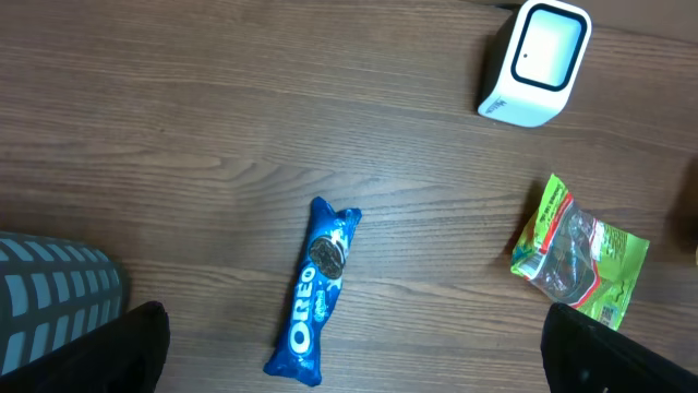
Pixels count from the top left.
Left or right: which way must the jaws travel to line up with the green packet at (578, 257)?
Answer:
right
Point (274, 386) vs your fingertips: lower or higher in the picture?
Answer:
lower
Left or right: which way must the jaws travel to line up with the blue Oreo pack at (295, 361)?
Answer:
left
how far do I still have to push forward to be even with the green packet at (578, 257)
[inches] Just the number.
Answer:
10.8
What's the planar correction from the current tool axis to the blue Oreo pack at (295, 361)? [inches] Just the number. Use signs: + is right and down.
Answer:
[-2.2, 9.3]
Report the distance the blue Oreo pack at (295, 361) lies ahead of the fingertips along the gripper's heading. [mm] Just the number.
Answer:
178
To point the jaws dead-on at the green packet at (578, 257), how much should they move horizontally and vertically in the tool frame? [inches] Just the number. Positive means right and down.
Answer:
[10.6, 6.8]
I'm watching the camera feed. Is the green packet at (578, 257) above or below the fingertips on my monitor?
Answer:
above
